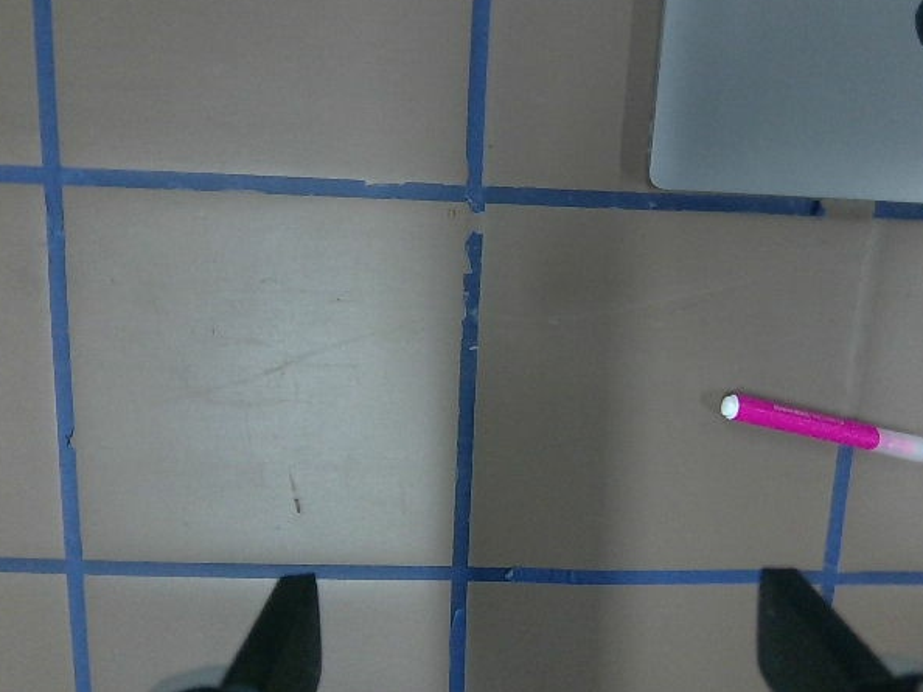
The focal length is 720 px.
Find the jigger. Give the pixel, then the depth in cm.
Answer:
not in the image
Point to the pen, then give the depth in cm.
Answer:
(827,426), 44.1 cm
